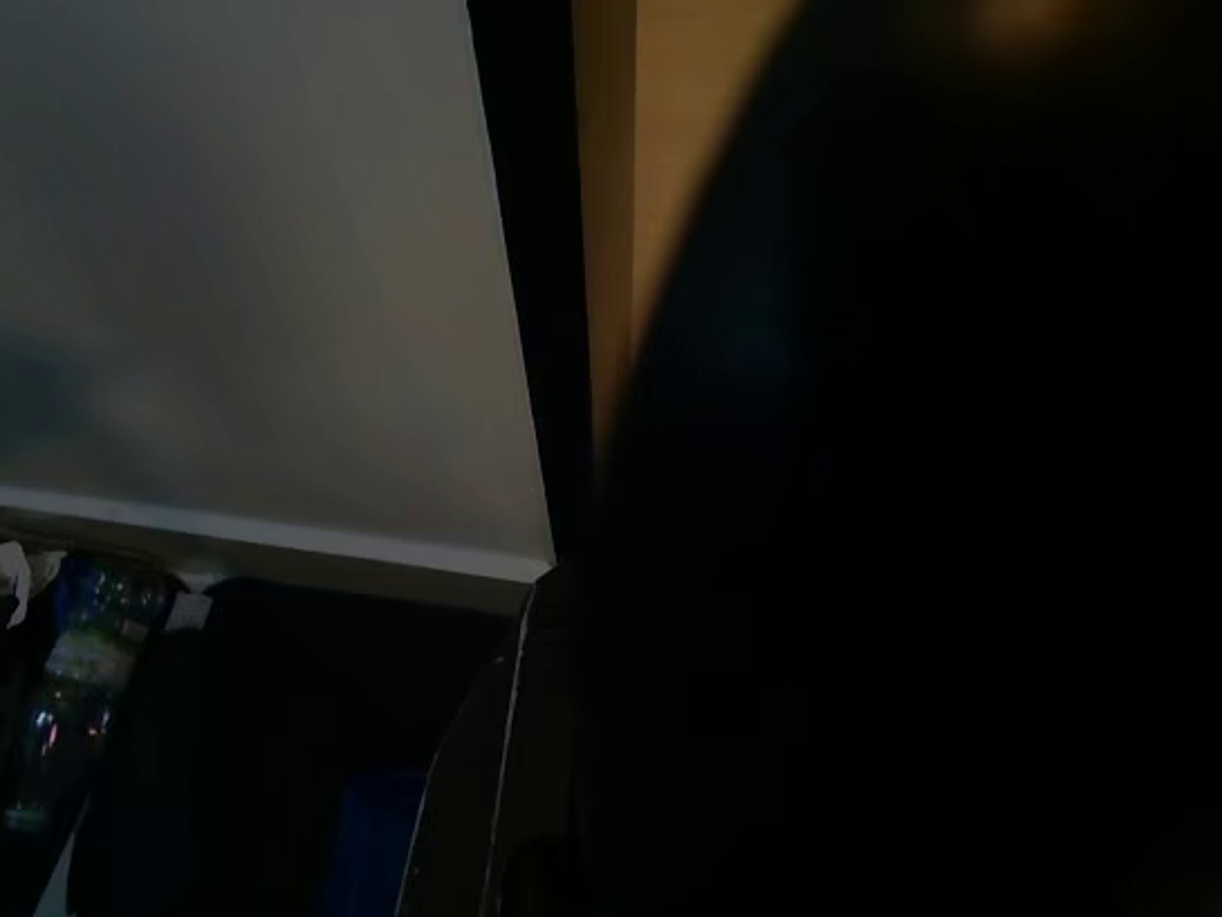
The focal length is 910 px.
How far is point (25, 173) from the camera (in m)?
0.361
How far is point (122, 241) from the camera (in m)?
0.389
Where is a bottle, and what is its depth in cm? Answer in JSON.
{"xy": [115, 604], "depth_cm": 66.1}
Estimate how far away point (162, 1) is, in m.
0.285
